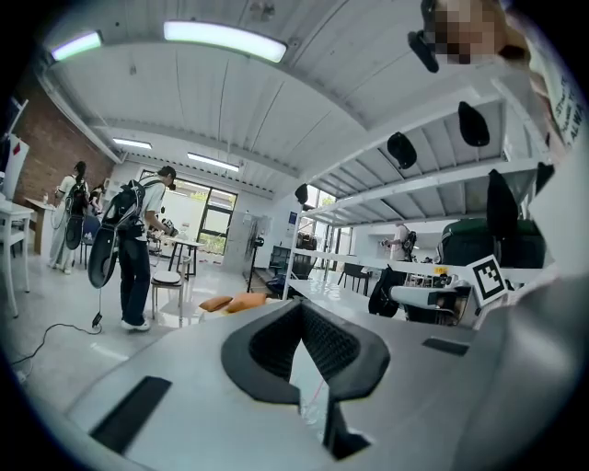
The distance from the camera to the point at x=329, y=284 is 5.3 ft.
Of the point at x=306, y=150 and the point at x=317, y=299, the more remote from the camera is the point at x=306, y=150.
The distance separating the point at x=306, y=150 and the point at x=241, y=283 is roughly 10.4 ft.
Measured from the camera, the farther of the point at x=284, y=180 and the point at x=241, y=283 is the point at x=284, y=180.
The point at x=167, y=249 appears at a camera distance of 10.4 ft.
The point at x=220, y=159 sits 10.0 ft from the camera.
